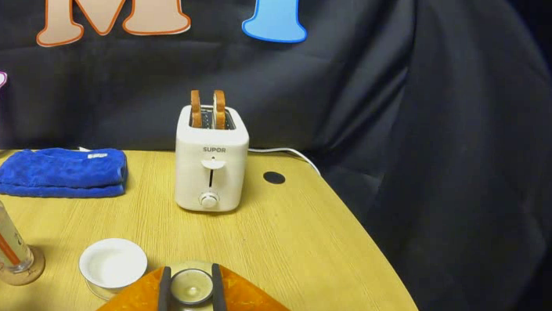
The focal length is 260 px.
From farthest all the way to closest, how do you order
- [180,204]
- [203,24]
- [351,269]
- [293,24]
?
[293,24]
[203,24]
[180,204]
[351,269]

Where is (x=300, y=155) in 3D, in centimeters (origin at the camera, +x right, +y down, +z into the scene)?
(7.2, 0.0, 73.6)

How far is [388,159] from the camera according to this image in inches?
30.24

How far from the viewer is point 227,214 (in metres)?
0.46

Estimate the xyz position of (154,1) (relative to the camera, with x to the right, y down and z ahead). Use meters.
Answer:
(-0.236, -0.410, 0.423)

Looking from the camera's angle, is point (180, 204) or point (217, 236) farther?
point (180, 204)

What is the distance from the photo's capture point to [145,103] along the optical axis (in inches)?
22.13

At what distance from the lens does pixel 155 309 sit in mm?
80

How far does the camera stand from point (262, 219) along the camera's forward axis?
1.534 feet

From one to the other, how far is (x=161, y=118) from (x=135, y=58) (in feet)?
0.64

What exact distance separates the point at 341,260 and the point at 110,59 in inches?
27.44

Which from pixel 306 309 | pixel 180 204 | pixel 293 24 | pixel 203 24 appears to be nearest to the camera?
pixel 306 309

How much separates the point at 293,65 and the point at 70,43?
560 millimetres

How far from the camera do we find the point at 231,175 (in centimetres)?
42.0

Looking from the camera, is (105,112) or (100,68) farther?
(105,112)

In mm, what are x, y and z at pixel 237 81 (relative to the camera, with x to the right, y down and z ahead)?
(-87, -212, 602)

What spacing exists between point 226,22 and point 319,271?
0.61 meters

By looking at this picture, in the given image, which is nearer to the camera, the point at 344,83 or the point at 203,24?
the point at 203,24

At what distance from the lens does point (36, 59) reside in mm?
368

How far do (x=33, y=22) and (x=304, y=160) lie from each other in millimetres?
868

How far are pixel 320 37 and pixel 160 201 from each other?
588 mm

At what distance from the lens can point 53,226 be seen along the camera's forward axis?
0.29 m

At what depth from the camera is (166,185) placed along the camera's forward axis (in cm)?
50.6
